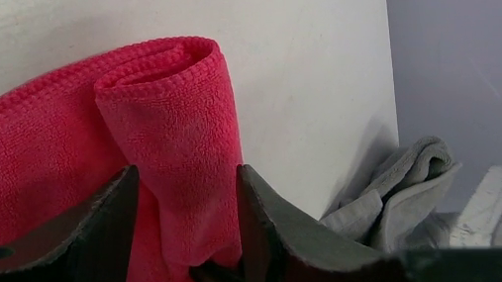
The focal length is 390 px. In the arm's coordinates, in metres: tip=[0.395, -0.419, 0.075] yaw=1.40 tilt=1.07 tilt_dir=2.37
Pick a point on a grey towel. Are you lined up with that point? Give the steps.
Grey towel: pixel (408, 184)
Spot straight below the gripper: (155, 163)
Gap right in the picture ≈ 0.334 m
Gap up in the picture ≈ -0.064 m
Picture right, in the arm's axes = (cos(yaw), sin(yaw)) = (cos(1.40), sin(1.40)) = (0.170, 0.985)
Picture up, in the arm's axes = (-sin(yaw), cos(yaw)) = (-0.985, 0.170)
Move = gap right * picture right + gap up * picture up = 0.334 * (0.170, 0.985) + (-0.064) * (-0.985, 0.170) = (0.120, 0.318) m
Goal = tip + move = (0.395, -0.419) + (0.120, 0.318) = (0.515, -0.101) m
Length of the move = sqrt(0.120^2 + 0.318^2) = 0.340 m
Lined up (within 0.02 m)? 0.340 >= 0.02, so no
